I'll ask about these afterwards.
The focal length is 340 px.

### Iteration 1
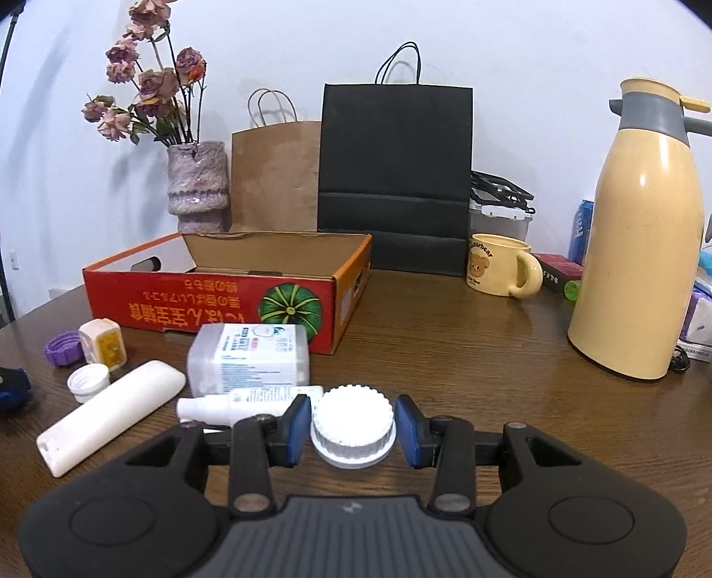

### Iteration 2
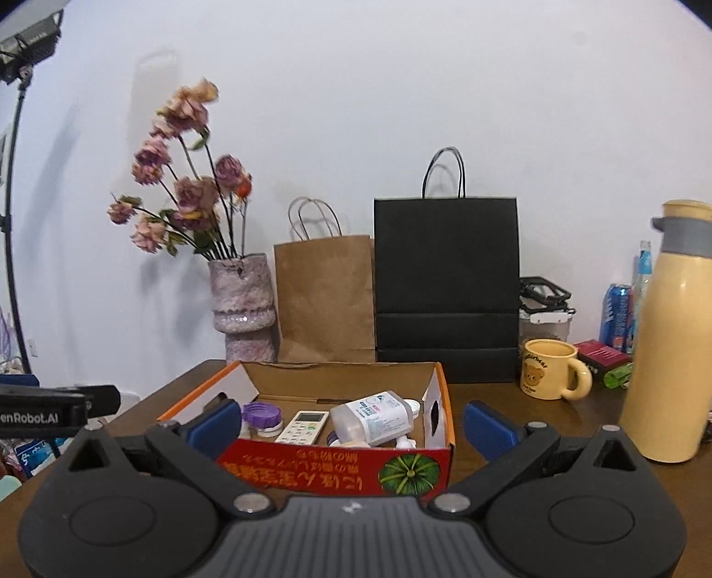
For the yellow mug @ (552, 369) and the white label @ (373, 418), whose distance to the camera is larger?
The yellow mug
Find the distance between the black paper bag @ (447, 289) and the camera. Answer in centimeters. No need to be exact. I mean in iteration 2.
Around 57 cm
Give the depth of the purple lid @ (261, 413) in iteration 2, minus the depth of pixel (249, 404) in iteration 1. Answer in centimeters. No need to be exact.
24 cm
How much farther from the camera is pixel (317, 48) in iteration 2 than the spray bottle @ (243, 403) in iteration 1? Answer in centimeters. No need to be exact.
46 cm
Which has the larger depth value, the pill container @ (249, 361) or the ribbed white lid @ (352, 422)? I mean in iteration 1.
The pill container
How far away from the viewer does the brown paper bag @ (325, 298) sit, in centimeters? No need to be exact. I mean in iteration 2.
Around 66 cm
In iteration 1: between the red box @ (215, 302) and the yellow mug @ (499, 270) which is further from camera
The yellow mug
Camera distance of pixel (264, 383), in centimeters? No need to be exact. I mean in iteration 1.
Around 21 cm
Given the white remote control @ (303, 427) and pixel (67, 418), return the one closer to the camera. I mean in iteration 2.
Pixel (67, 418)
